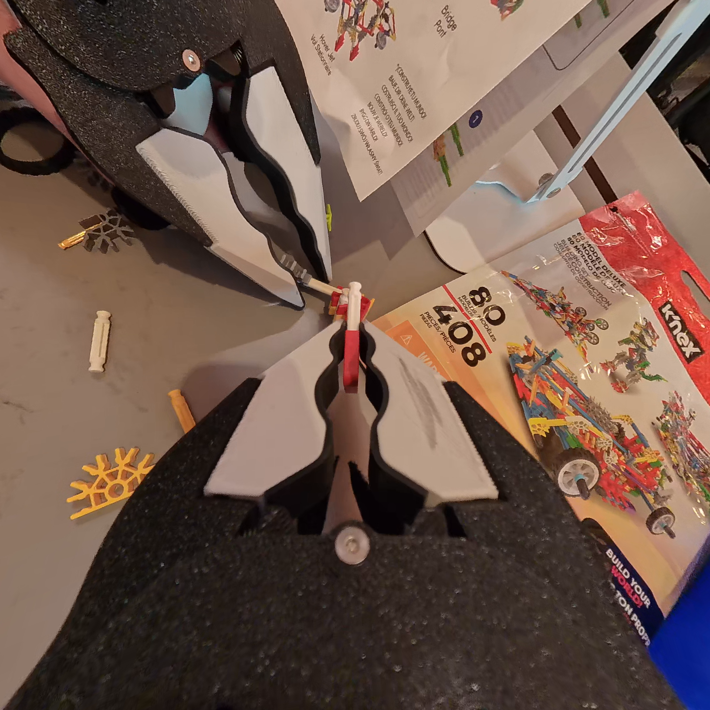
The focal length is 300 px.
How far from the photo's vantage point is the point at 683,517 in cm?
20.0

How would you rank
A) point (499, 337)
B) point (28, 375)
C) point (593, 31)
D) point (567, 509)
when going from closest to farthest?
1. point (567, 509)
2. point (593, 31)
3. point (28, 375)
4. point (499, 337)

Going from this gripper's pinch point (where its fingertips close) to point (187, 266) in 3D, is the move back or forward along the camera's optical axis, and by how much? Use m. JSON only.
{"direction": "forward", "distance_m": 0.031}

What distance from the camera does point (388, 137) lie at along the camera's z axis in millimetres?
115

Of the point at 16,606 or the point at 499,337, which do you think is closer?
the point at 16,606

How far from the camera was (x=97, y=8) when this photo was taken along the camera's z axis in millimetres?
89

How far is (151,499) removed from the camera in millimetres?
62

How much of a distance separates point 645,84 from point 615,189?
180 mm

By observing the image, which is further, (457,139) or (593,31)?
(457,139)

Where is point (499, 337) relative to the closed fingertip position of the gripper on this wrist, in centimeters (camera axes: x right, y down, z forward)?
(10.2, 0.2, 5.8)

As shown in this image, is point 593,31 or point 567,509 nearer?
point 567,509

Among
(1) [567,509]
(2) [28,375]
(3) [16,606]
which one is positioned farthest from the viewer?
(2) [28,375]

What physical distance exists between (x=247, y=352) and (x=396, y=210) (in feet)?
0.512

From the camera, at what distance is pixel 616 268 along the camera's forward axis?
259 millimetres

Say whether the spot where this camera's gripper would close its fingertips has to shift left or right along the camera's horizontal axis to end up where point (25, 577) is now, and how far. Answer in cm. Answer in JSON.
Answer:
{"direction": "left", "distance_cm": 14.3}

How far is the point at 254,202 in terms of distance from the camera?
0.677 feet

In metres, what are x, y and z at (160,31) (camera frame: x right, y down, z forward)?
(-0.065, -0.108, 0.099)

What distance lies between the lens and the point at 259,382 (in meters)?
0.094

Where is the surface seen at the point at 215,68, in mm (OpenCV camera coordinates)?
(-55, -112, 117)

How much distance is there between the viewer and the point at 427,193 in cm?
16.1

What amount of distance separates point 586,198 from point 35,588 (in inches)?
18.41

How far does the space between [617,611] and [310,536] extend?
0.051 metres

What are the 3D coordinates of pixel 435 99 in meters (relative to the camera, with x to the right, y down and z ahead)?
(0.029, -0.090, 0.105)

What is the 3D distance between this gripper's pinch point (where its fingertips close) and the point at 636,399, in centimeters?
22.5

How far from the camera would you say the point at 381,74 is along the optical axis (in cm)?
11.5

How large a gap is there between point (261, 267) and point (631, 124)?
466 millimetres

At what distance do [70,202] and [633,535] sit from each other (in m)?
0.399
